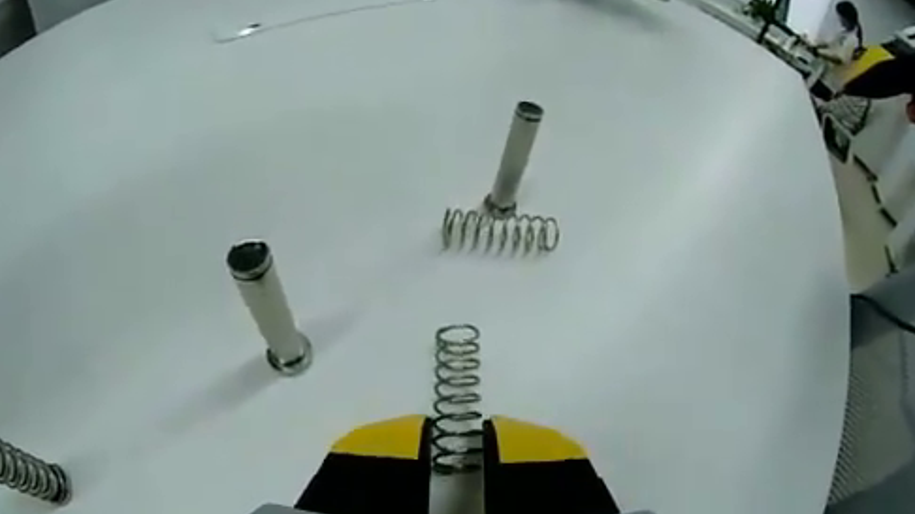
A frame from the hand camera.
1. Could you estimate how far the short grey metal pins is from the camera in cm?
9.7
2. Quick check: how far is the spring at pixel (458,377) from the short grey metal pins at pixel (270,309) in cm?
7.0
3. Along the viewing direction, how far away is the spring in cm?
13.4
